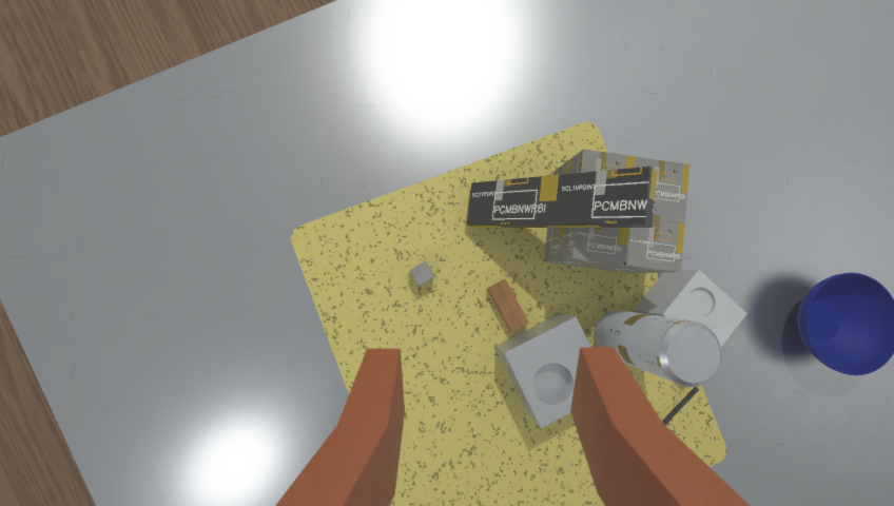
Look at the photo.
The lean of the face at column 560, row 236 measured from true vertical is 0°.
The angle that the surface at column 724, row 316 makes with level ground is 0°.
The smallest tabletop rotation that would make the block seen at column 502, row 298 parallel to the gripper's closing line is 62°.
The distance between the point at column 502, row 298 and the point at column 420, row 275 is 3.6 inches.
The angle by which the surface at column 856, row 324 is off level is 40°.
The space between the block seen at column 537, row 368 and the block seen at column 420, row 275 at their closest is 3.9 inches.
